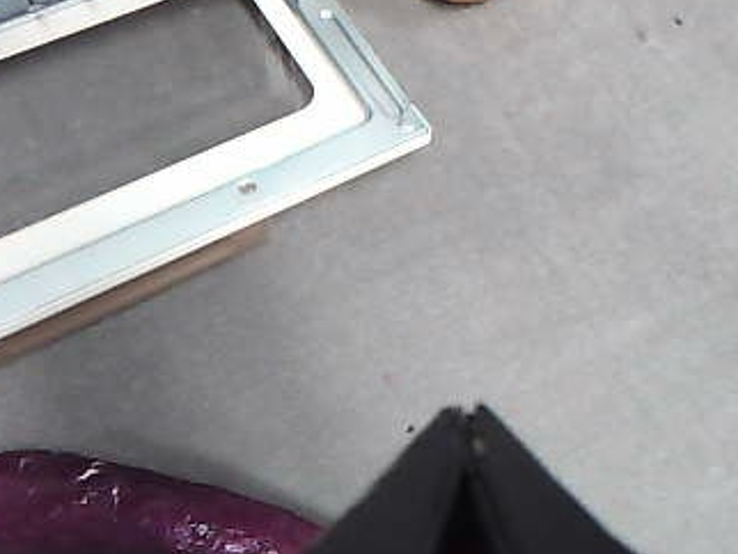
1. Where's the eggplant relative to the claw, left or right? Answer in a sentence.
For the eggplant, it's left.
2. Would a 43 cm advance of the TCP along its approach vector fall short of the eggplant?
no
3. How much higher or lower than the tool line is the eggplant, as seen by the wrist camera? [centimeters] Tell me briefly.
16.5 cm down in the wrist view.
